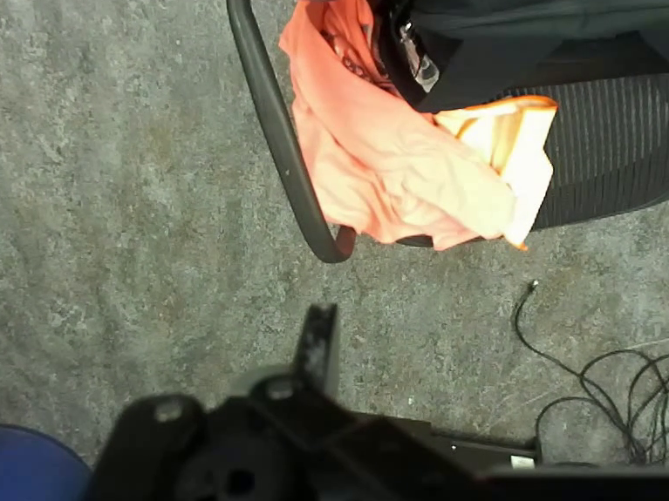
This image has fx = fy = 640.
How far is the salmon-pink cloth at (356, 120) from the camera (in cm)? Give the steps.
Real size ≈ 39.4 cm
Opposite edges: (286, 27), (450, 246)
Apparent size = √((450 - 286)² + (246 - 27)²) = 274 px
Depth = focal length × real size / apparent size = 640 × 39.4 / 274 = 92.0 cm
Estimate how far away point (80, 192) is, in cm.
155.2
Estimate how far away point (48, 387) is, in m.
1.93
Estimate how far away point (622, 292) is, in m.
1.61
